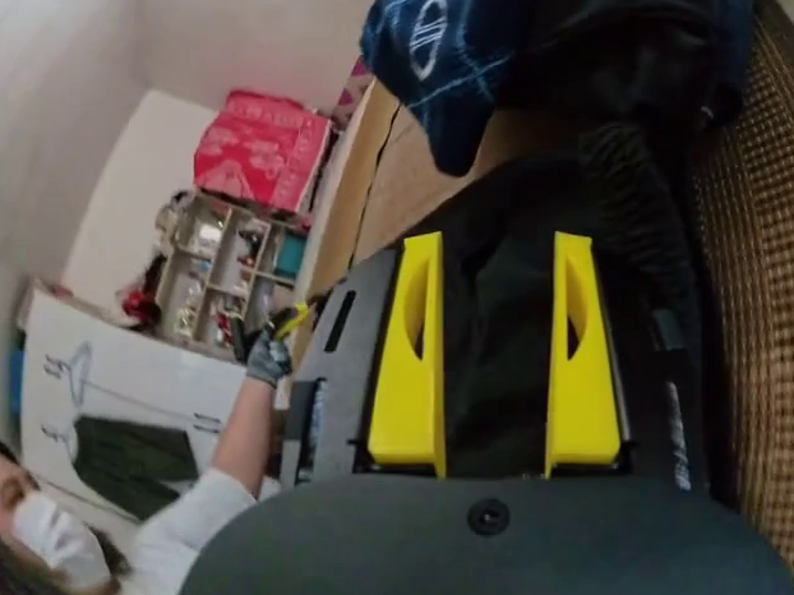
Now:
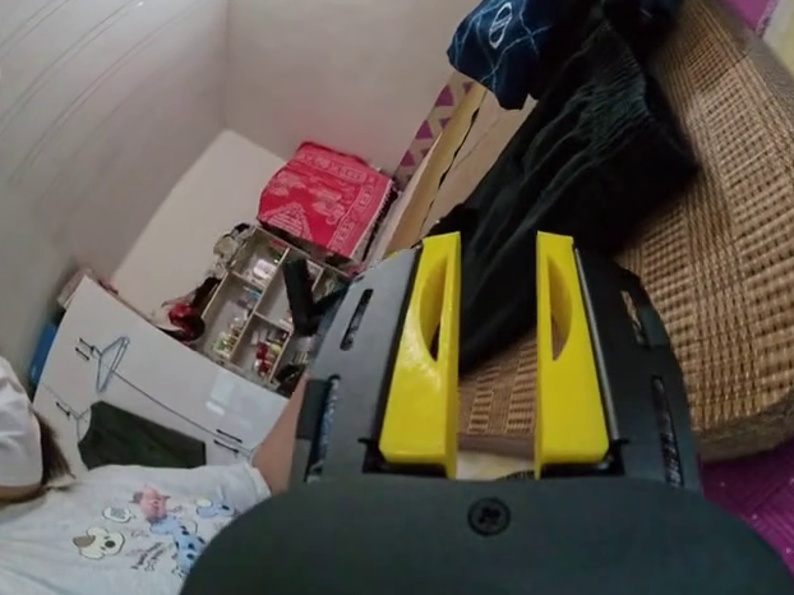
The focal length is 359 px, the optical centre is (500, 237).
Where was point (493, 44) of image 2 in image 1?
[418, 70]
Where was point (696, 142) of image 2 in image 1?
[740, 445]
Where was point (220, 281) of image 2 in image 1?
[167, 258]
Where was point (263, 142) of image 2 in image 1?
[190, 96]
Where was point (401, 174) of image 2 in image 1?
[340, 113]
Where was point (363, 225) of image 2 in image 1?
[305, 174]
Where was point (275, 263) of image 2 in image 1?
[219, 227]
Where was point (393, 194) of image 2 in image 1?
[334, 136]
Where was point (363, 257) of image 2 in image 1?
[309, 208]
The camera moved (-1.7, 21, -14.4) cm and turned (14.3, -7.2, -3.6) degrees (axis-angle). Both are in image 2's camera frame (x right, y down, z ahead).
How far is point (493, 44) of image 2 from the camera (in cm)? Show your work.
Match in image 1: (418, 70)
Lens distortion: too large to triangulate
Depth ≈ 50.0 cm
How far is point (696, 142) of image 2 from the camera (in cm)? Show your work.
Match in image 1: (740, 445)
Lens distortion: too large to triangulate
Depth ≈ 23.7 cm
